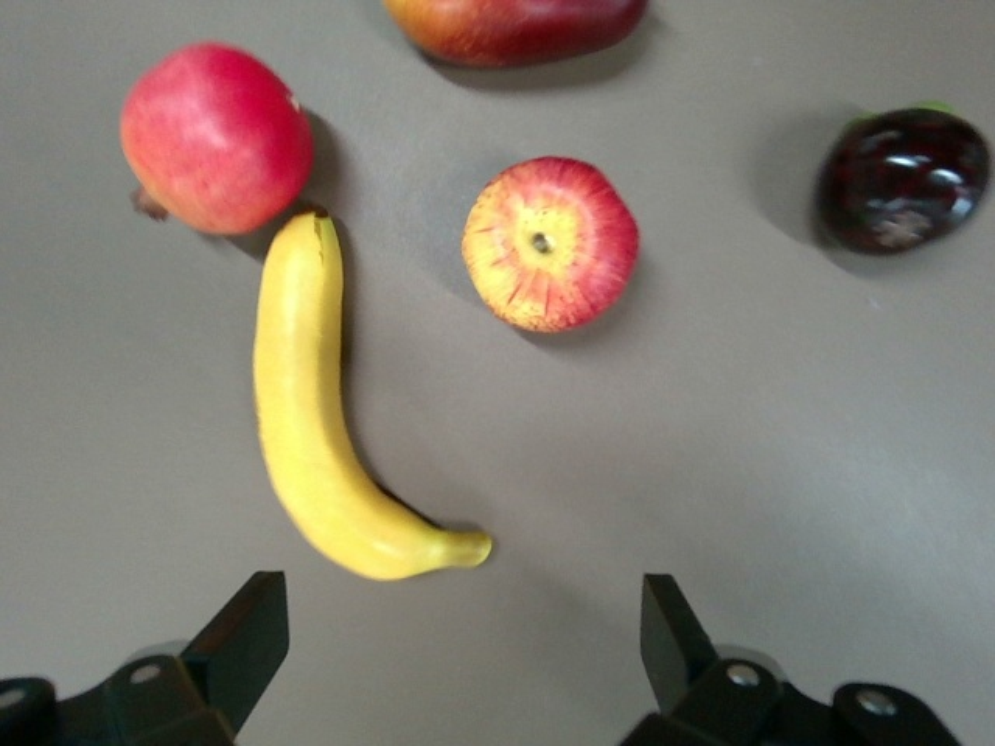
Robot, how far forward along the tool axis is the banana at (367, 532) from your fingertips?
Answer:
122 millimeters forward.
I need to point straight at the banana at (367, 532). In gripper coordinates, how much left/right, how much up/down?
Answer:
You'd move 54 millimeters left and 21 millimeters down.
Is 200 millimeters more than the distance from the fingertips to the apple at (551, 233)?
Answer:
yep
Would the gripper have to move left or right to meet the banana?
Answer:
For the banana, it's left.
